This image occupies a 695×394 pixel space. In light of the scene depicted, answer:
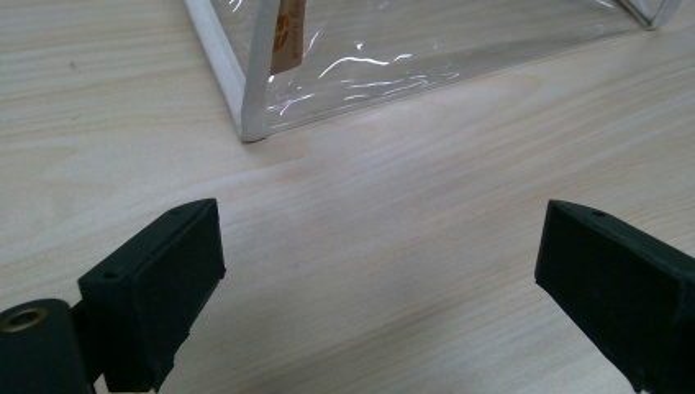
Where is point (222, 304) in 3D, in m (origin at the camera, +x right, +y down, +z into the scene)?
(-0.043, 0.036, 0.120)

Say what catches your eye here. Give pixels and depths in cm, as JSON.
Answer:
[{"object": "small brown tag", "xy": [289, 32], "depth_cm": 12.3}]

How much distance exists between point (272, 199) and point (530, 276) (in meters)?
0.104

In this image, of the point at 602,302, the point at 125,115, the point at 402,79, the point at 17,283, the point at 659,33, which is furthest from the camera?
the point at 659,33

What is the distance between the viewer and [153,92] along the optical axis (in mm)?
154

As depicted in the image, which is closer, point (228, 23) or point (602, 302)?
point (602, 302)

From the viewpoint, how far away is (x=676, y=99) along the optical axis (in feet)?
0.624

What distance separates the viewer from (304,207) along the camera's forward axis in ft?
0.456

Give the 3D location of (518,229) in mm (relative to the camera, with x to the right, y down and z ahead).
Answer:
(70, 13, 146)

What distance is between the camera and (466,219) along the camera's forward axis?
145mm

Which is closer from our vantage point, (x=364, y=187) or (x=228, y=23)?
(x=364, y=187)

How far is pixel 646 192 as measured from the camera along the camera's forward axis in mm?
161

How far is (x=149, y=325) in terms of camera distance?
0.209ft

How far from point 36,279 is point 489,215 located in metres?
0.166

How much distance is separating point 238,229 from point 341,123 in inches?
2.51

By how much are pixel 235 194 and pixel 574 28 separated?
0.698ft

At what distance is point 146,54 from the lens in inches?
6.38

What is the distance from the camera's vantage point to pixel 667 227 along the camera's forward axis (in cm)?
15.4
